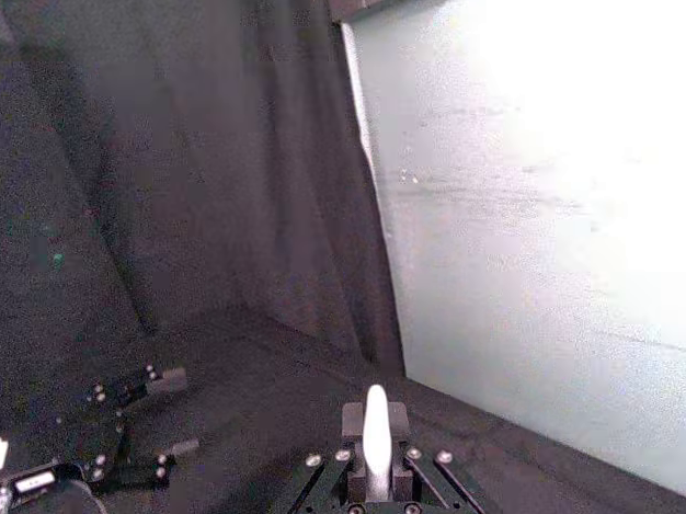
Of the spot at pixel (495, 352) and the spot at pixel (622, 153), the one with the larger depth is the spot at pixel (495, 352).
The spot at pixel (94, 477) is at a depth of 11.9 inches.
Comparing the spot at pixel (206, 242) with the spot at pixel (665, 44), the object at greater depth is the spot at pixel (206, 242).
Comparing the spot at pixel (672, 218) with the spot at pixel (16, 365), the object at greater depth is the spot at pixel (16, 365).
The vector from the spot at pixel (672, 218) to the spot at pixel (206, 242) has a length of 28.3 inches.
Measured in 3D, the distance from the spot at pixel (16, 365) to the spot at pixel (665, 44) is 38.5 inches.
